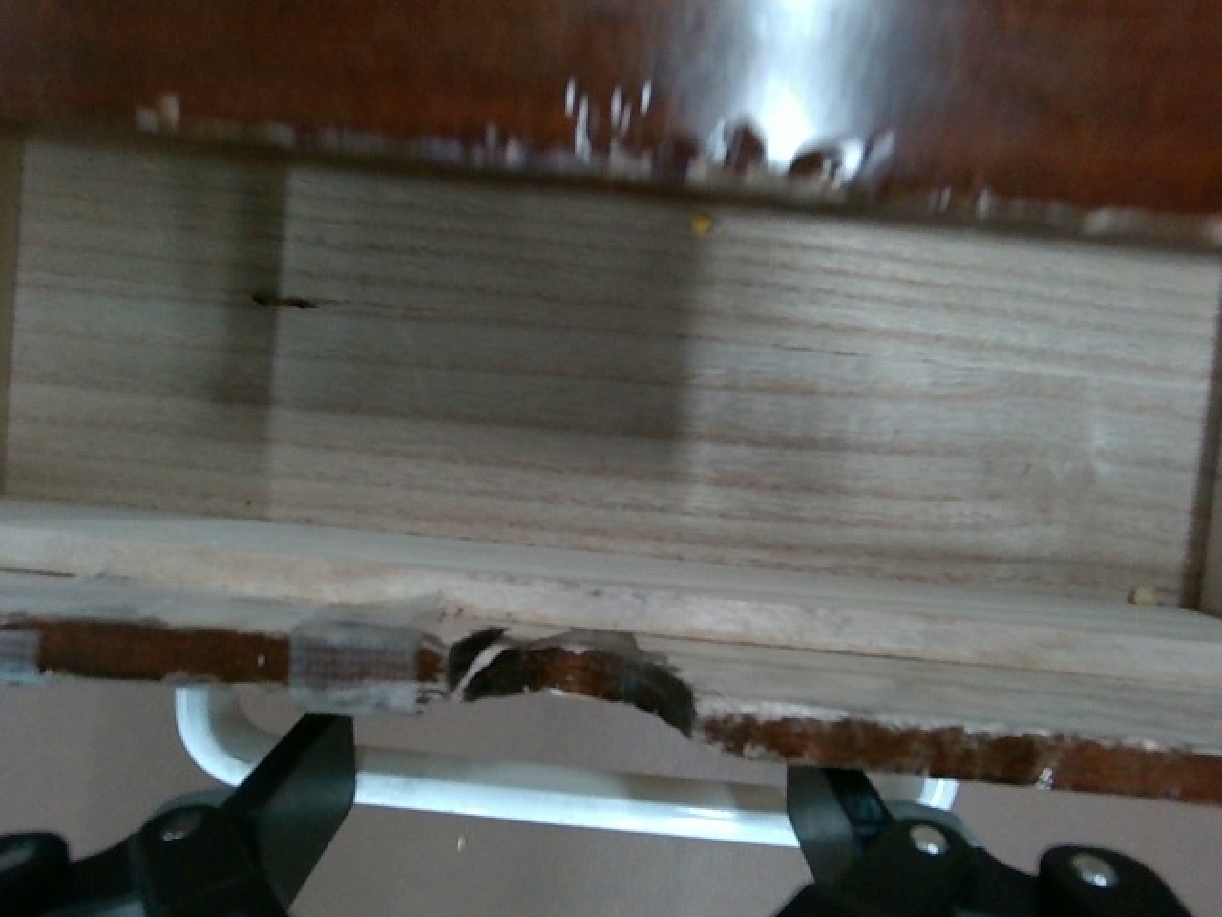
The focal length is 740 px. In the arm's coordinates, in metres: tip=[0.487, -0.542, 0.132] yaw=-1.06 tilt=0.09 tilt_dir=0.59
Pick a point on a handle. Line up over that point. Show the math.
Handle: at (571, 793)
Spot straight below the gripper: (572, 737)
Error right in the image ≈ 0.001 m
Error up in the image ≈ -0.009 m
Image right, in the arm's axes = (cos(yaw), sin(yaw)) = (cos(-1.06), sin(-1.06)) = (0.489, -0.872)
Image up, in the arm's axes = (-sin(yaw), cos(yaw)) = (0.872, 0.489)
Move = error right * image right + error up * image up = 0.001 * (0.489, -0.872) + (-0.009) * (0.872, 0.489) = (-0.007, -0.005) m
New position = tip + move = (0.487, -0.542) + (-0.007, -0.005) = (0.480, -0.547) m
Distance to move = sqrt((-0.007)^2 + (-0.005)^2) = 0.009 m
Lined up already (within 0.02 m)? 0.009 < 0.02, so yes
